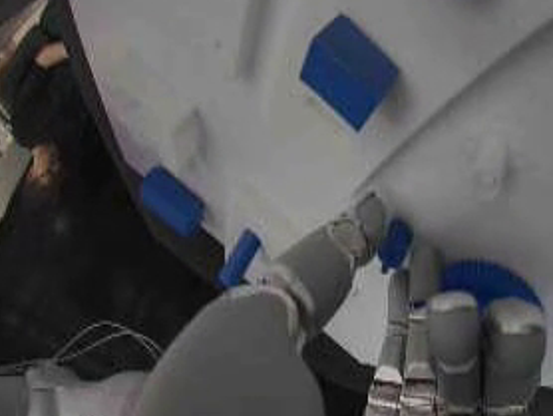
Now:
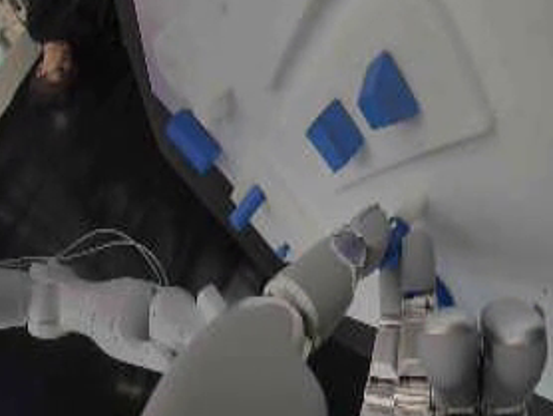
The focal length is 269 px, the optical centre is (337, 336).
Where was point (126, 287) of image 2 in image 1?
[125, 382]
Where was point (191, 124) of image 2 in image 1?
[167, 182]
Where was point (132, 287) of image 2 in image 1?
[132, 381]
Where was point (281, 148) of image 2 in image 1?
[269, 162]
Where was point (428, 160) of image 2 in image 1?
[502, 73]
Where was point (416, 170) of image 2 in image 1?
[483, 99]
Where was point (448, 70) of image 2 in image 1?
out of view
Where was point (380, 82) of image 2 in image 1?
out of view
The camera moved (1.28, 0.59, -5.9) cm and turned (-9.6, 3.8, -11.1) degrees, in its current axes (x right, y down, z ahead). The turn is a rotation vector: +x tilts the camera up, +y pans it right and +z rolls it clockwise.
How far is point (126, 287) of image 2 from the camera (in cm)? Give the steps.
Same point in image 1: (125, 382)
Lens distortion: too large to triangulate
Depth by eye ≈ 35.6 cm
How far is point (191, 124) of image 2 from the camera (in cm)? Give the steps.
Same point in image 1: (167, 182)
Lens distortion: too large to triangulate
Depth by eye ≈ 22.3 cm
